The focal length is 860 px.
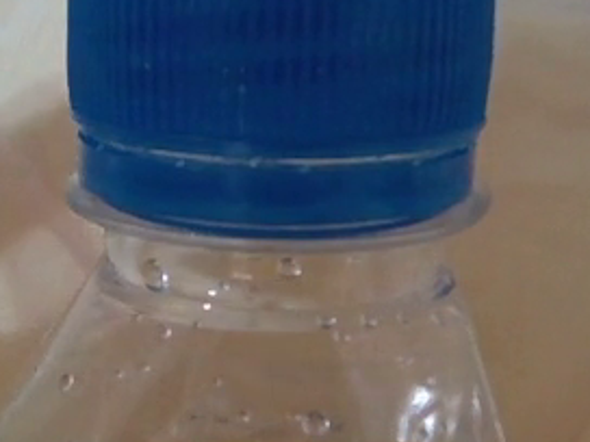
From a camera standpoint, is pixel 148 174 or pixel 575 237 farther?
pixel 575 237

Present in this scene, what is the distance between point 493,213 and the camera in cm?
22.3

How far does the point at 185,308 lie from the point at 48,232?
102 millimetres

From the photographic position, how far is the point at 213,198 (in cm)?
7.7

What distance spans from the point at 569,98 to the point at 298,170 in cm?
13.4

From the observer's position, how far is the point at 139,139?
77mm

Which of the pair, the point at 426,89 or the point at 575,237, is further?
the point at 575,237

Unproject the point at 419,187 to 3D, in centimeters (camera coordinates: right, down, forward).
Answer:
(1.2, -0.3, 8.0)

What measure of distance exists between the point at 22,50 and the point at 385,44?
230 mm

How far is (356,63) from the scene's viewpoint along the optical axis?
7.3 centimetres

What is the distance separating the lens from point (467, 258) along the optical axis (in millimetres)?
236

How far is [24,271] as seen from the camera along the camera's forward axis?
176mm

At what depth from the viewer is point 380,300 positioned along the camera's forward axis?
0.085 metres

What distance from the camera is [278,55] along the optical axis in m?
0.071

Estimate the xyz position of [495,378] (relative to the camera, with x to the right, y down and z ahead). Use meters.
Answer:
(0.064, 0.050, 0.274)

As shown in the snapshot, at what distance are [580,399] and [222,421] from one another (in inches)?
8.54

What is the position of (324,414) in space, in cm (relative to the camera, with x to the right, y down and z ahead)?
(0.3, 1.8, 7.9)

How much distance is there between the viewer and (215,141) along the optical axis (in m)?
0.074

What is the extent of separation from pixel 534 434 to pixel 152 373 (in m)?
0.236

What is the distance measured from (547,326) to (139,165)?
196mm
